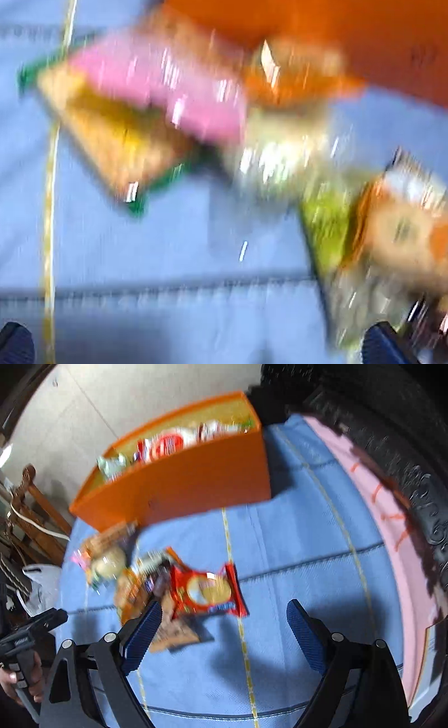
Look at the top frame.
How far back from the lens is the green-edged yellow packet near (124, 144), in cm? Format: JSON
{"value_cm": 19}
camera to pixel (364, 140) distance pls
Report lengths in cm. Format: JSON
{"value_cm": 25}
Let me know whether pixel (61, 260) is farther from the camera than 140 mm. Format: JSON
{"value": true}
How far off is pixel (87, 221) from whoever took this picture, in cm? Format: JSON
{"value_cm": 19}
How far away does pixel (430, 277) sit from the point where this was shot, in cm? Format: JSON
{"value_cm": 18}
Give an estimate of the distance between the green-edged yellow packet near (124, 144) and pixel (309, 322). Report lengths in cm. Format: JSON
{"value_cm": 13}
